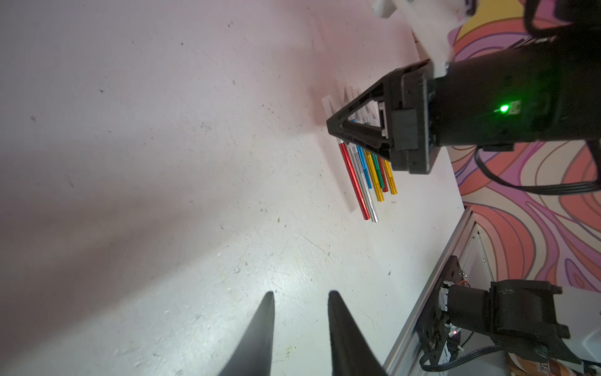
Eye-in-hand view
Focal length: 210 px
Given the surface at (x=239, y=243) and the surface at (x=418, y=70), the farther one from the lens is the surface at (x=239, y=243).
The picture puts the surface at (x=372, y=217) at a depth of 11.4 inches.
The surface at (x=521, y=185) has a depth from the camera of 18.8 inches.
From the camera's viewpoint, the closer of the surface at (x=393, y=242) and the surface at (x=276, y=302) is the surface at (x=276, y=302).
The camera sees the surface at (x=459, y=81) at a depth of 5.7 inches.
